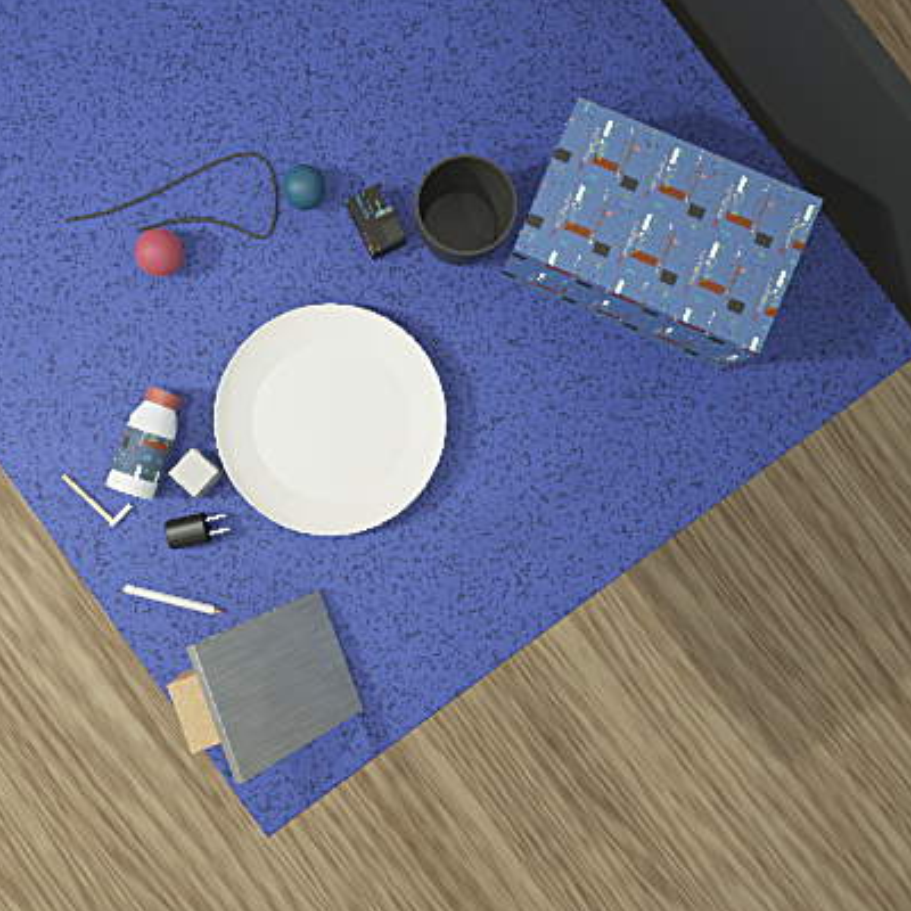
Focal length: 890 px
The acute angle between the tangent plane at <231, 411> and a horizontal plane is 34°.
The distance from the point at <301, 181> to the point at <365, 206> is 61 millimeters.
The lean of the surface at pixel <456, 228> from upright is 90°.
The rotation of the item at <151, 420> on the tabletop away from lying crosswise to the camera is 71°.
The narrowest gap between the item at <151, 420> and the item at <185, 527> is 23 millimeters.
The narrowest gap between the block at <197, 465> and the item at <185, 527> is 14 millimeters.
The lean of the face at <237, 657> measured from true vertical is 46°.
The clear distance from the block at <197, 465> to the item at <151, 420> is 9 millimeters.
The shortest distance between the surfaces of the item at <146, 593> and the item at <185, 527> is 42 millimeters.
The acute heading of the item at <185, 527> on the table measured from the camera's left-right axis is 13°.
